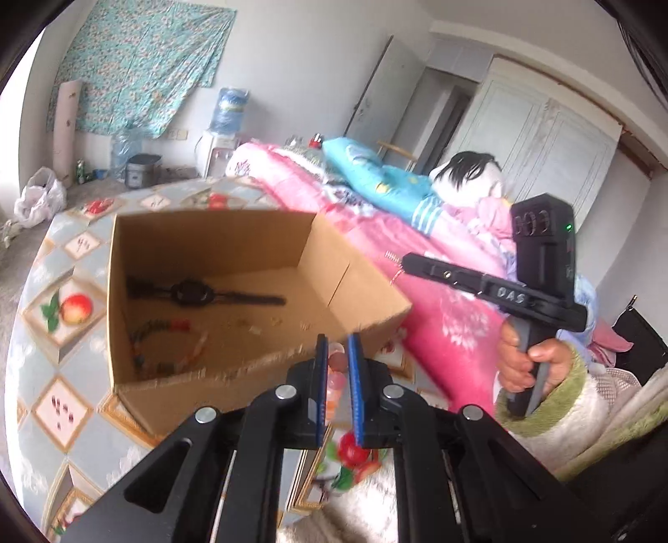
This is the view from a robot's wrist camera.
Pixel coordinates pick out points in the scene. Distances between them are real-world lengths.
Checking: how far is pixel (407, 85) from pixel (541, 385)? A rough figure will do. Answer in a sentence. The estimated distance from pixel (541, 385) to pixel (407, 85) is 333 cm.
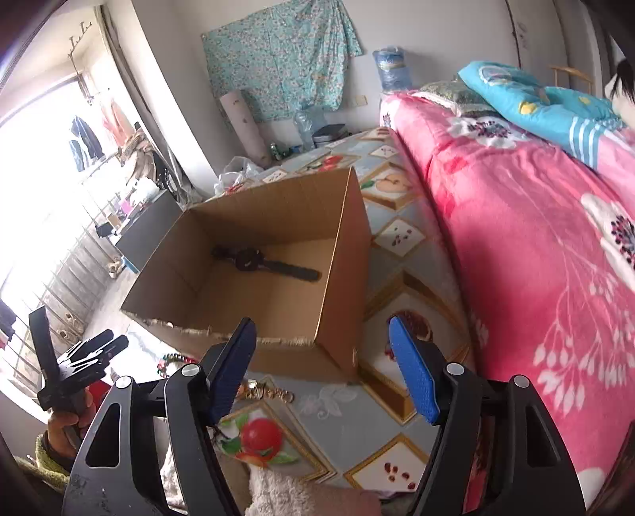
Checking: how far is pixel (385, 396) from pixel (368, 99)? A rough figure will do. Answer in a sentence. The estimated distance from pixel (368, 99) to pixel (385, 396) is 223 cm.
